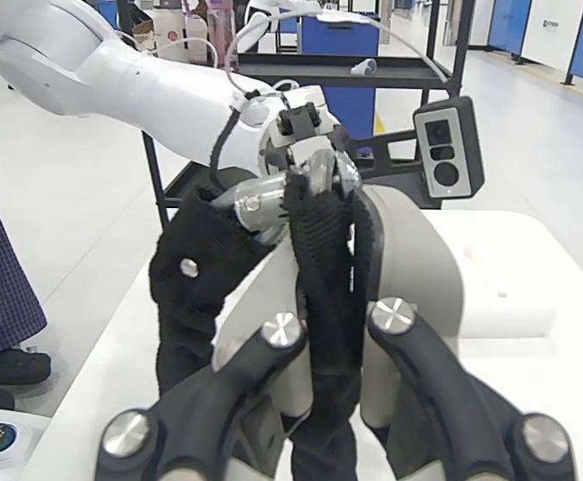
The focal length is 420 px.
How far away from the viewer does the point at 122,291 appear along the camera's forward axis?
1.414 meters

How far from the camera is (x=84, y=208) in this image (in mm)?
1900

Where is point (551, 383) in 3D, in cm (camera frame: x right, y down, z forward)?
(25.2, 14.4, 37.7)

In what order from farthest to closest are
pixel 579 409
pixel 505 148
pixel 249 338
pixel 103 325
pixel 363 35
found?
pixel 505 148, pixel 363 35, pixel 103 325, pixel 579 409, pixel 249 338

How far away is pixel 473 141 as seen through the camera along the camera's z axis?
0.263 meters

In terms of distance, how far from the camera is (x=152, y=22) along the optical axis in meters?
1.011

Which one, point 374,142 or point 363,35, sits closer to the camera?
point 374,142

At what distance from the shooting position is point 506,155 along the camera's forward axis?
7.892ft

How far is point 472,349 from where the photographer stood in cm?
42.1

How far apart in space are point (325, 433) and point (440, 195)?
20.5 centimetres

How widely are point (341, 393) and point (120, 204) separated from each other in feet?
6.513

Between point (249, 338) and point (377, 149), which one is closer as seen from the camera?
point (249, 338)

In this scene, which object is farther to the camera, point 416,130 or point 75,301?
point 75,301

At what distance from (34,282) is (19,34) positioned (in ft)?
3.946

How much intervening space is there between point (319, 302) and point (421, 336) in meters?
0.036

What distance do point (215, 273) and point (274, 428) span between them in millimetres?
169

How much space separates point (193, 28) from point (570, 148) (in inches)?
100.89

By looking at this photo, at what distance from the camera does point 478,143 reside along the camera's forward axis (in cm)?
26.4

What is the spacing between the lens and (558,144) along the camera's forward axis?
2.564 m

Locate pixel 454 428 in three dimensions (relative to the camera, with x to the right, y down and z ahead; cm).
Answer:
(2.7, 3.3, 6.8)

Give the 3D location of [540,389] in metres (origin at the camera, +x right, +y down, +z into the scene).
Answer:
(0.238, 0.147, 0.374)

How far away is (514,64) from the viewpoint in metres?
4.847

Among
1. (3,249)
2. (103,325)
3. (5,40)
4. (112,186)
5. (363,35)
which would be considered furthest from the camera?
(112,186)
